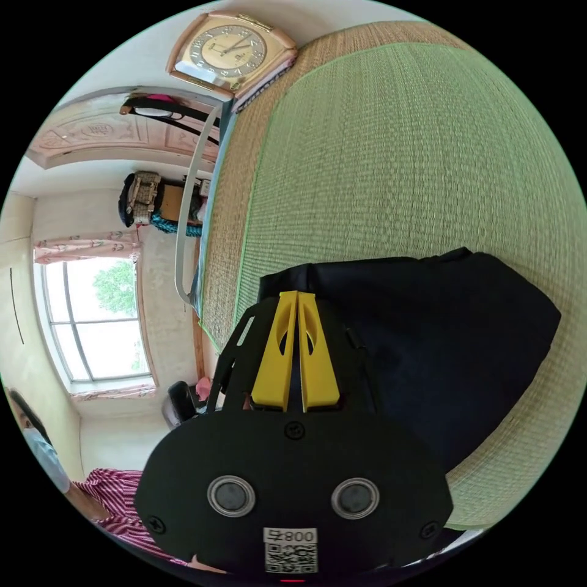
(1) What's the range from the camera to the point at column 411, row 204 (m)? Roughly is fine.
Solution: 0.15
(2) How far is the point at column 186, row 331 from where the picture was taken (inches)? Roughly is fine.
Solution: 111
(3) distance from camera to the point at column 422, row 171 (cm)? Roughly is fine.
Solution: 13
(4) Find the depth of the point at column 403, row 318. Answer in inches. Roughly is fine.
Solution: 6
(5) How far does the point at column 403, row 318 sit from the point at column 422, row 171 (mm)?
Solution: 165
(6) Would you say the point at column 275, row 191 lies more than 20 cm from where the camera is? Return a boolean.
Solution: True
